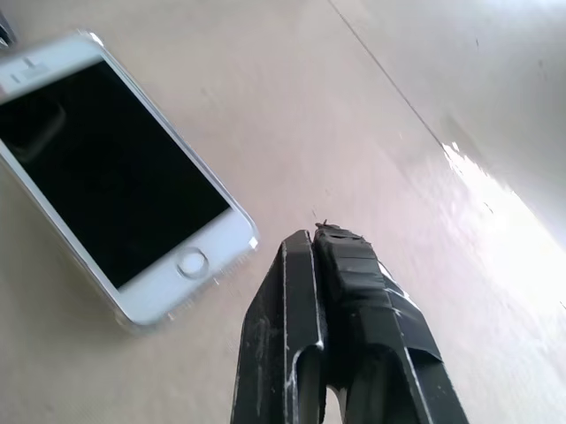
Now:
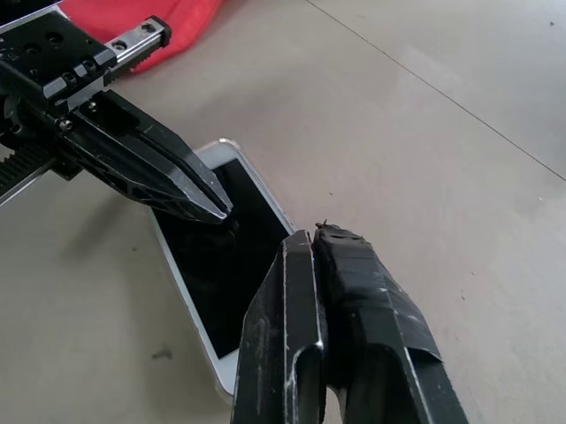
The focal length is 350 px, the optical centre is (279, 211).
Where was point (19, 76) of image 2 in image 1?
out of view
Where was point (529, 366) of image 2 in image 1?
hidden
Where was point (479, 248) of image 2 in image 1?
[338, 174]
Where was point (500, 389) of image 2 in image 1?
hidden
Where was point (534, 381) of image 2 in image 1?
hidden
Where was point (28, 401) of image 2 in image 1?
out of view
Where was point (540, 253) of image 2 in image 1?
[386, 185]
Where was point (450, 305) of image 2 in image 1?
[302, 221]
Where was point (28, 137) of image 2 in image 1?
out of view
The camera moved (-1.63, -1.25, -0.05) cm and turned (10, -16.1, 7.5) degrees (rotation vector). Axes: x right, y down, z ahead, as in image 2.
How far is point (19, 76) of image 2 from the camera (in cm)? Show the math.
Match in image 1: out of view, so can't triangulate
Estimated depth ≈ 11.5 cm
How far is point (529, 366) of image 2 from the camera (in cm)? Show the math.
Match in image 1: hidden, so can't triangulate
Estimated depth ≈ 12.9 cm
